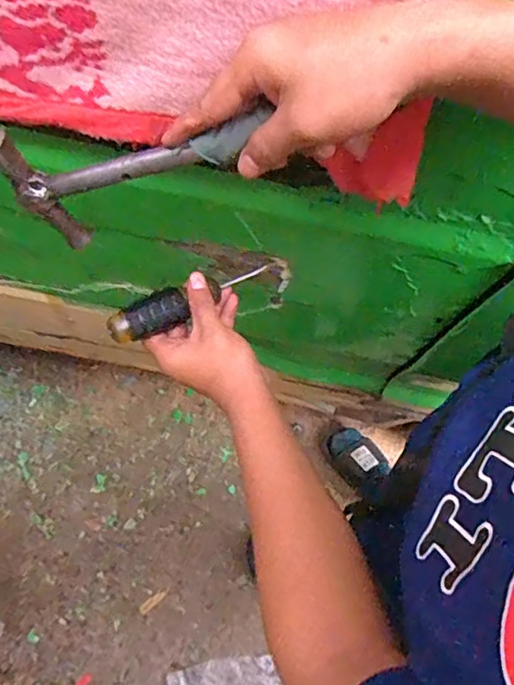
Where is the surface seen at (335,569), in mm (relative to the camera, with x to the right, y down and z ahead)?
(53, 152, 374)

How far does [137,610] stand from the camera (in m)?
1.19

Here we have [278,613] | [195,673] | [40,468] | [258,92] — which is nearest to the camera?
[258,92]

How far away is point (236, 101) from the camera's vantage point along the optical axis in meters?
0.31

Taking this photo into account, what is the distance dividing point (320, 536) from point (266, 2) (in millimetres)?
340

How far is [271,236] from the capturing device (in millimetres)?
532

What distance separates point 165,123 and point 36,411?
1071 millimetres

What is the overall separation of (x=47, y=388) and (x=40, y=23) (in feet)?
3.56

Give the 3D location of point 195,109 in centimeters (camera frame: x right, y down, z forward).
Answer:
(-3.5, -13.4, 32.0)

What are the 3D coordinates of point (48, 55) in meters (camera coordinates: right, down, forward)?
(-0.140, -0.193, 0.374)

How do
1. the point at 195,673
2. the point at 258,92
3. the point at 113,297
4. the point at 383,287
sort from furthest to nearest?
the point at 195,673 > the point at 113,297 > the point at 383,287 > the point at 258,92

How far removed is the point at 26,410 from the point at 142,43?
1118mm

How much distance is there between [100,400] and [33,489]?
24.3cm

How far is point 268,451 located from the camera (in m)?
0.44

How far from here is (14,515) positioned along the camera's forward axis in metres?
1.23

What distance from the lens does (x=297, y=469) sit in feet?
1.41

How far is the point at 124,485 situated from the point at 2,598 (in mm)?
332

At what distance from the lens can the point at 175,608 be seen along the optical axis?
1192 millimetres

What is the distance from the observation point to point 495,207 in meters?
0.46

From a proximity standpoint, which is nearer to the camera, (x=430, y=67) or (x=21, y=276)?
(x=430, y=67)

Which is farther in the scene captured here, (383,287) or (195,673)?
(195,673)

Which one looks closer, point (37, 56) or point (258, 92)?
point (258, 92)

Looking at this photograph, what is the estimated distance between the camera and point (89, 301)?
733 mm
